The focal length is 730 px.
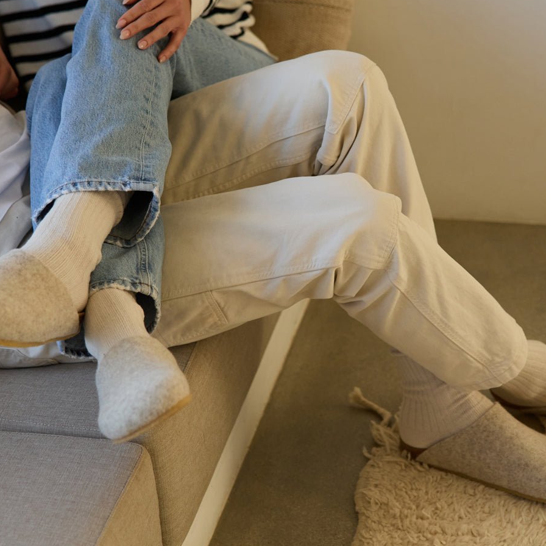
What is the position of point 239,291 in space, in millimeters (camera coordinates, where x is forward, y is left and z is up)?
(919, 42, -23)

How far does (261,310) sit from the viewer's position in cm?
96

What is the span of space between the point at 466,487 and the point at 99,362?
65cm

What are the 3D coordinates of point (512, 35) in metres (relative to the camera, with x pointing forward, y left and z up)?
(1.54, -0.51, 0.50)

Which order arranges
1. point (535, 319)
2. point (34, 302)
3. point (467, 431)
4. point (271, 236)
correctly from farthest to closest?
point (535, 319)
point (467, 431)
point (271, 236)
point (34, 302)

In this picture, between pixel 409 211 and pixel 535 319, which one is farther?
pixel 535 319

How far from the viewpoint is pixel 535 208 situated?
175 cm

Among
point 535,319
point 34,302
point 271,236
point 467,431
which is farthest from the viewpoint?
point 535,319

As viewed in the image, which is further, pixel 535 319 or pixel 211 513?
pixel 535 319

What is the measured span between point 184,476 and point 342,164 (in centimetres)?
47

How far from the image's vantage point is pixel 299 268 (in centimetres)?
89

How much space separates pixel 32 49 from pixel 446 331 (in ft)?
2.91

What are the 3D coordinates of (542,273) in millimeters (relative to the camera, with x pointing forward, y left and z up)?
(1595, -582, 0)

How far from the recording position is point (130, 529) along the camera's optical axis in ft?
2.59

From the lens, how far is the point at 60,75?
995mm

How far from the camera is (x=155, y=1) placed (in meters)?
0.97

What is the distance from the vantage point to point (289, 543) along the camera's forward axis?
113cm

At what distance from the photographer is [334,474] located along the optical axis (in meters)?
1.22

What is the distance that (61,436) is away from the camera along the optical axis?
881 mm

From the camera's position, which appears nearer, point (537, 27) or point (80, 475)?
point (80, 475)

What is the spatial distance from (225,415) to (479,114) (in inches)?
39.8

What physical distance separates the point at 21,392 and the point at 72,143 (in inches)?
13.1

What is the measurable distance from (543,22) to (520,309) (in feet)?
1.96
